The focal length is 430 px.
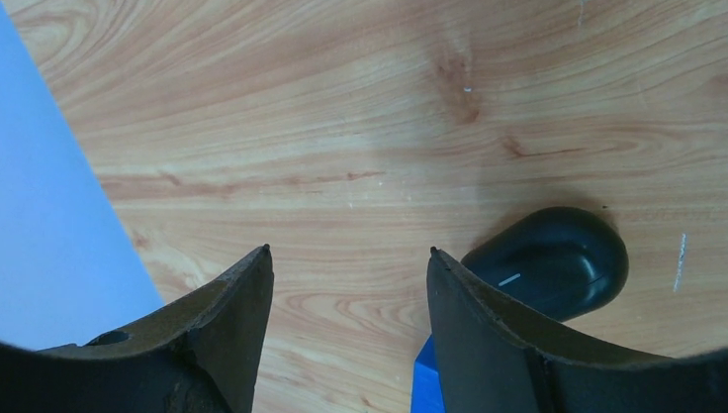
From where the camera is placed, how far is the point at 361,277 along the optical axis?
232 mm

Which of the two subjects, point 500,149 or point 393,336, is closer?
point 500,149

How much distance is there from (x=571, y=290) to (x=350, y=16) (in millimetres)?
128

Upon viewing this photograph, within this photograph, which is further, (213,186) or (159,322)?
(213,186)

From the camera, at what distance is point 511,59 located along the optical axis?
142 mm

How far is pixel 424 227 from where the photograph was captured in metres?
0.193

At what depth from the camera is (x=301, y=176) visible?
220 millimetres

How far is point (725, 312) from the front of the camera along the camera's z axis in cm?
14.3

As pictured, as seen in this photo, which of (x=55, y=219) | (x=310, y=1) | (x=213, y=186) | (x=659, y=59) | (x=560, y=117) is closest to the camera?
(x=659, y=59)

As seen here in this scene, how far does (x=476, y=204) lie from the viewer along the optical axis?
0.571 feet

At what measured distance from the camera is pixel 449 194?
178mm

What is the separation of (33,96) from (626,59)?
431 mm

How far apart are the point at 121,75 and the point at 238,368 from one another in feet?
0.776

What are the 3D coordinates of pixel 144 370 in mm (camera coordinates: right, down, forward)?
(-28, 21, 54)

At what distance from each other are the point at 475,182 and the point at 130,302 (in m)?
0.407

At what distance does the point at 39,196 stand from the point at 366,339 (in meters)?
0.325

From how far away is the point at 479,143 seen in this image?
16.1 cm

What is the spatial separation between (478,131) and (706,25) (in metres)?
0.069

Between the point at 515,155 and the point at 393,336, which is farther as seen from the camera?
the point at 393,336

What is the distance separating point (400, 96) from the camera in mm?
170

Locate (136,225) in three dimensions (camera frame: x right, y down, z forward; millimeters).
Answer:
(-189, 16, 349)

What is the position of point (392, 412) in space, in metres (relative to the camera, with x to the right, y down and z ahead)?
(0.018, 0.134, 0.277)

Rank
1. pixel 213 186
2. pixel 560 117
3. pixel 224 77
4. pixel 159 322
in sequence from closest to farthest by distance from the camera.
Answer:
1. pixel 159 322
2. pixel 560 117
3. pixel 224 77
4. pixel 213 186
